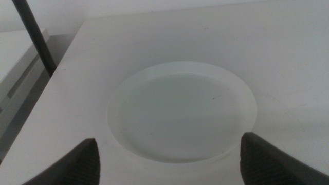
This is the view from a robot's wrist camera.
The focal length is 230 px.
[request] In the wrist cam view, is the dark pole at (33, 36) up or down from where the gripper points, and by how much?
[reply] 21 mm up relative to the gripper axis.
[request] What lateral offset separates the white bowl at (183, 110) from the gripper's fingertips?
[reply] 21 mm right, approximately.
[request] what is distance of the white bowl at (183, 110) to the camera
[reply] I'd estimate 307 mm.
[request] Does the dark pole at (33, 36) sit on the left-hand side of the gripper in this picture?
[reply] yes
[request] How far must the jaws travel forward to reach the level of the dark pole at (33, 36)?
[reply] 294 mm along the approach axis.
